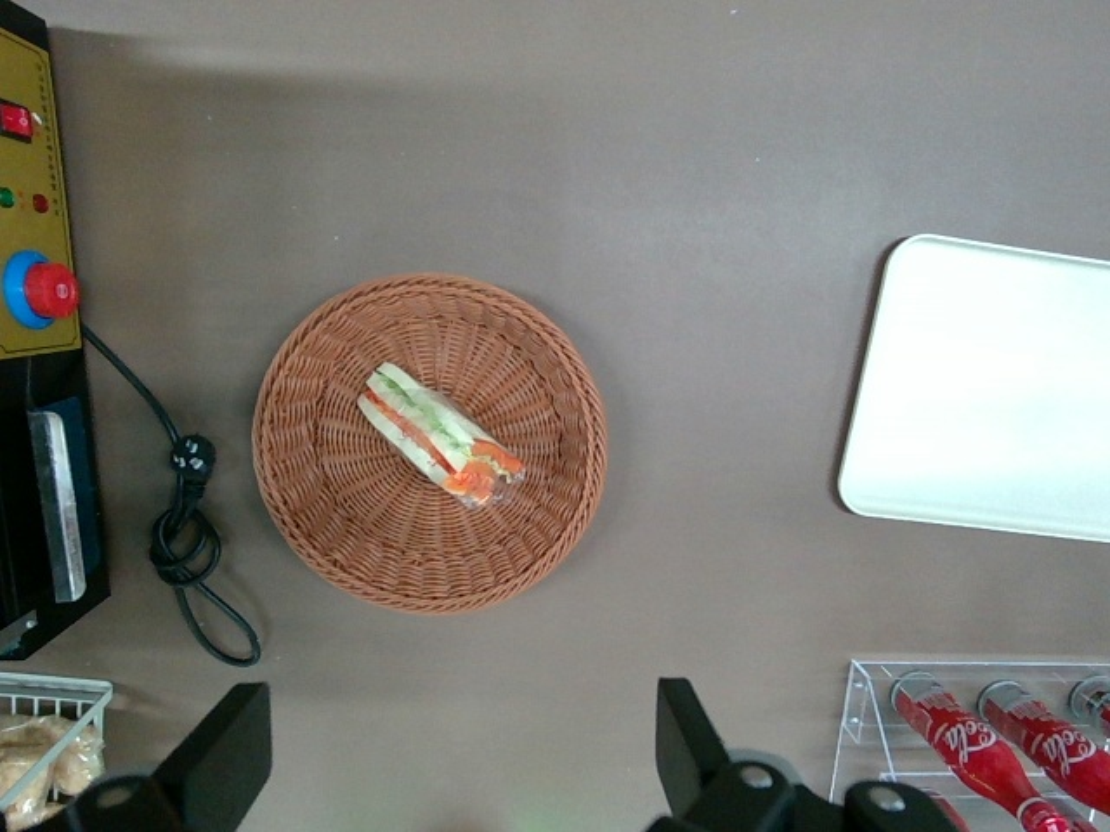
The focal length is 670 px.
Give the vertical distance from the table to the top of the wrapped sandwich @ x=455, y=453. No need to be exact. 9 centimetres
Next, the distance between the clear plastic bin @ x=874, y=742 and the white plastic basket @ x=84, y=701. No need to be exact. 77 centimetres
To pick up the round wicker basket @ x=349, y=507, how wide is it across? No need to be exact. 30 centimetres
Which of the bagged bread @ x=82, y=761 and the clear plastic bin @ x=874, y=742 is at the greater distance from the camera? the clear plastic bin
